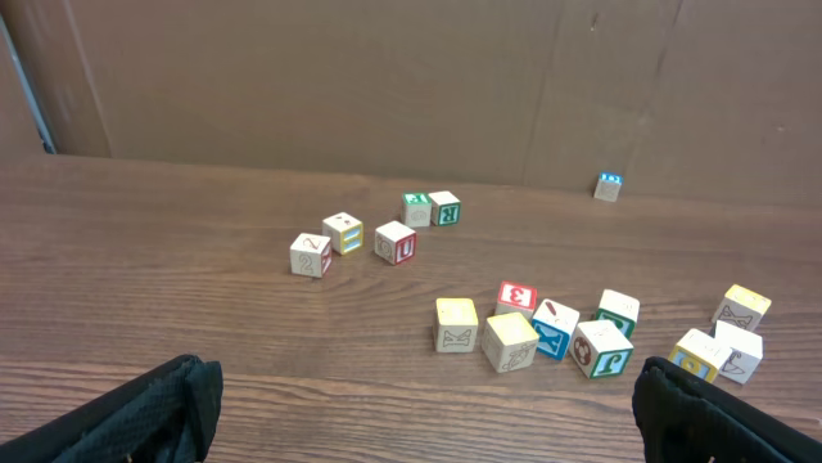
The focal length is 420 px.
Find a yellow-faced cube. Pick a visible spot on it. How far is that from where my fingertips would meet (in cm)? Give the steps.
Where the fingertips would meet: pixel (408, 380), depth ≈ 9.5 cm
Yellow-faced cube: pixel (455, 320), depth ≈ 31.6 cm
Forward = object depth - fingertip depth = 31.6 - 9.5 = 22.1 cm
Right of the fingertips ≈ 3.3 cm
Down from the fingertips ≈ 3.3 cm
Distance = √(forward² + right² + down²) = √(22.1² + 3.3² + 3.3²) = 22.6 cm
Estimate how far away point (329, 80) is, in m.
0.582
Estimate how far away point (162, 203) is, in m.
0.508
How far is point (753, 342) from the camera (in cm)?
31.7
